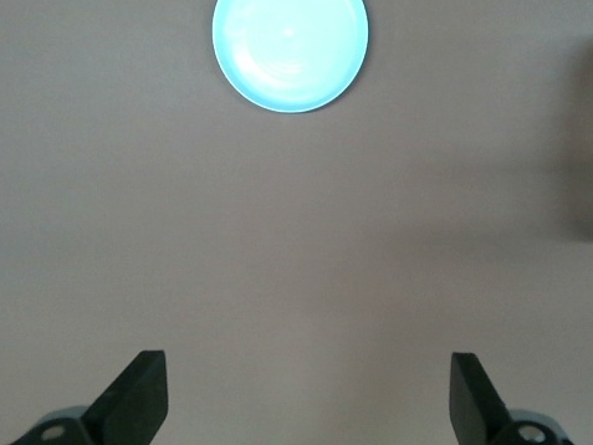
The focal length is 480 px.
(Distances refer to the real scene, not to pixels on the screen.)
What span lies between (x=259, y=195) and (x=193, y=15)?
23.5cm

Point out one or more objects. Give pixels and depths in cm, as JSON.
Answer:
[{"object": "blue plate", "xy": [290, 32], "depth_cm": 57.1}]

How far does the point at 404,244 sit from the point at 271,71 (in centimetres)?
27.6

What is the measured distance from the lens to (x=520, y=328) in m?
0.631

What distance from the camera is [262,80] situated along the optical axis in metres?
0.588

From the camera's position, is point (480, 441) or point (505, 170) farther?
point (505, 170)

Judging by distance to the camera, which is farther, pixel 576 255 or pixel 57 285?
pixel 57 285

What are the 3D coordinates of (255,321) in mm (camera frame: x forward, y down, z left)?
(672, 134, 55)

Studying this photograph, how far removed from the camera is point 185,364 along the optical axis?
2.296ft

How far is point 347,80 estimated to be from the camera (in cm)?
56.9

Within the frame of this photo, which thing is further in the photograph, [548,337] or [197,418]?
[197,418]

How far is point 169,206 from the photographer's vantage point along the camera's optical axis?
64.8 centimetres

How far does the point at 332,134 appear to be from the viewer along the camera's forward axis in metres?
0.600

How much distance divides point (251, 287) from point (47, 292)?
0.285m

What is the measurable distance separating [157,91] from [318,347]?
398 mm

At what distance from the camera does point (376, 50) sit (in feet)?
1.870

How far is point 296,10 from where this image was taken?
1.848 feet

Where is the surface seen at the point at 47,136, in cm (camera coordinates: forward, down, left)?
(64.4, -11.3, 32.0)
